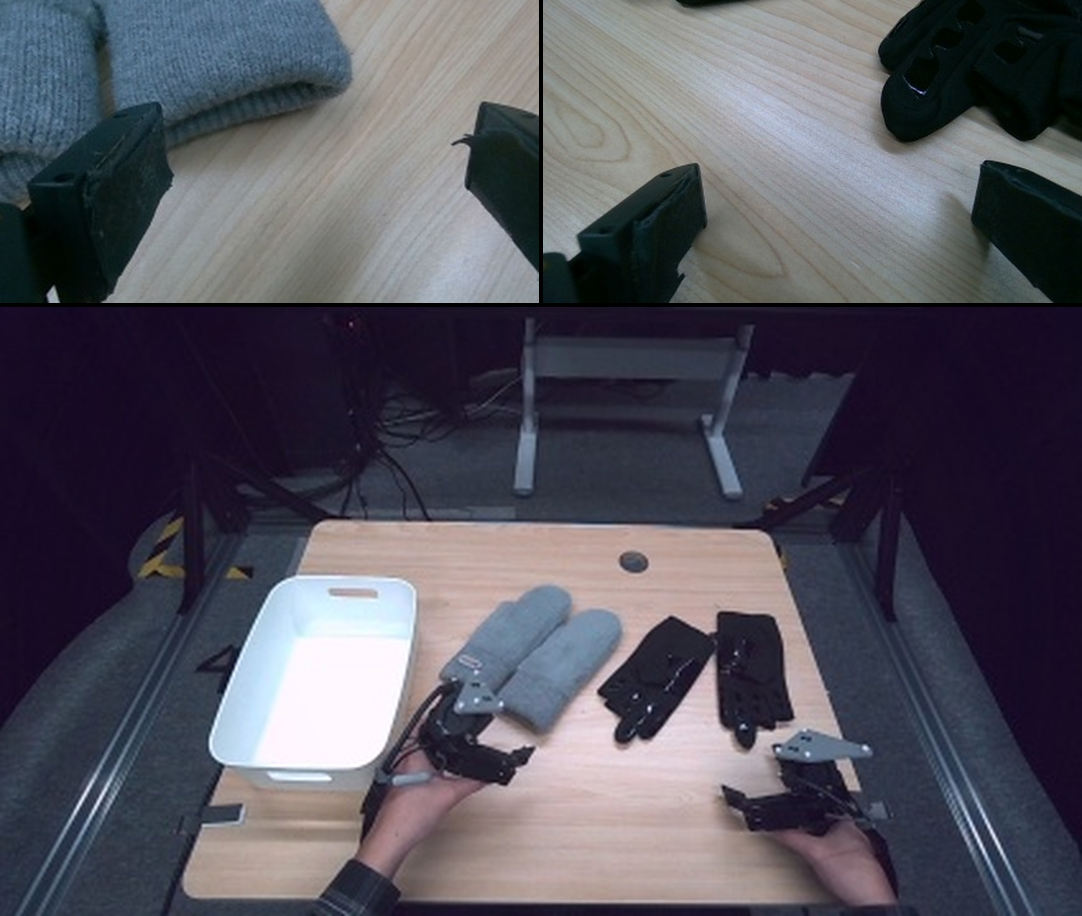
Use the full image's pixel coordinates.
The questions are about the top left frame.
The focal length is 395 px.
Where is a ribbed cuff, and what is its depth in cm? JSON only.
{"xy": [220, 52], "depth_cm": 14.1}
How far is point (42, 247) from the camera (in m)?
0.066
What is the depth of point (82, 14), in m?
0.160
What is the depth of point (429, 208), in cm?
14.7
